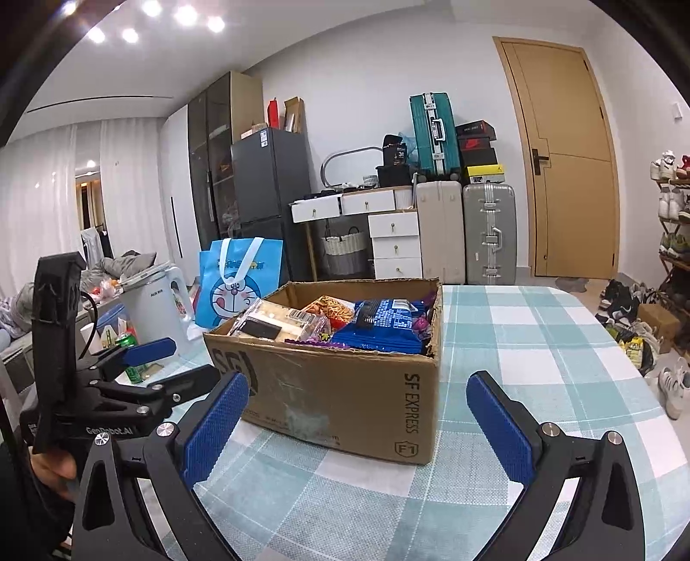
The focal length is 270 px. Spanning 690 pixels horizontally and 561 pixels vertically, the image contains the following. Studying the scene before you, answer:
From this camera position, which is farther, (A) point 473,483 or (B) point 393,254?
(B) point 393,254

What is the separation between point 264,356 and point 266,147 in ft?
7.939

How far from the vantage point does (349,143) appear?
235.5cm

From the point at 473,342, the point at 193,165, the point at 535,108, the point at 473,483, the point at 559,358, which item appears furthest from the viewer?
the point at 193,165

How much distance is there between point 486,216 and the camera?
1.730m

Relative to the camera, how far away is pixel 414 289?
0.299m

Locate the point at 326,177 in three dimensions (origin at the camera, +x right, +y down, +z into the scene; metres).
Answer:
(-0.194, -1.041, 2.531)

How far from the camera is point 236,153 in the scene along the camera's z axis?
89.51 inches

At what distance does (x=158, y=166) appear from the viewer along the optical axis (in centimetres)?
297.6

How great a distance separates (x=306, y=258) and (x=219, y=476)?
7.882ft

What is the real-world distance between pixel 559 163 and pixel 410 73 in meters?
1.662

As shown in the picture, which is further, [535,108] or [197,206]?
[197,206]

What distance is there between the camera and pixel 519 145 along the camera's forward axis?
1.820 m

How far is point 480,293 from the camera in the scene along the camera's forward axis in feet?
1.684

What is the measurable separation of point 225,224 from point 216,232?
0.189 meters

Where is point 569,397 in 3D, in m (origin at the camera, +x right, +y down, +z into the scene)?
(0.239, 0.120, 0.186)

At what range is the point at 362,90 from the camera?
84.31 inches

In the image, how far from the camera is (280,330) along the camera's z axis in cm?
23.5

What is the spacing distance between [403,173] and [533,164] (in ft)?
4.204

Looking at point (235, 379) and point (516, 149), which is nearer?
point (235, 379)

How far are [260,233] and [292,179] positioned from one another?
60.0cm

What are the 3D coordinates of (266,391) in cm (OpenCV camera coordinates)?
(-7.1, 9.7, 21.4)

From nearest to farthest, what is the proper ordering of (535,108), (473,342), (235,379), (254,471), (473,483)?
(235,379), (473,483), (254,471), (473,342), (535,108)
